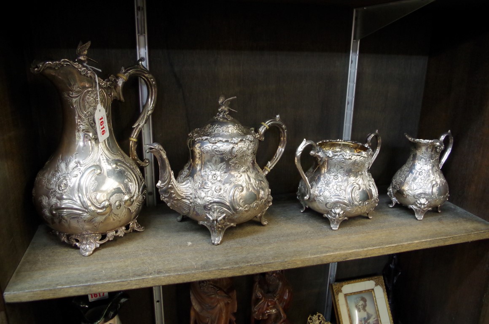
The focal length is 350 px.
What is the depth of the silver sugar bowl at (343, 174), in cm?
74.6
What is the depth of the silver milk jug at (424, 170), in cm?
80.4
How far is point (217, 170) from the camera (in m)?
0.665
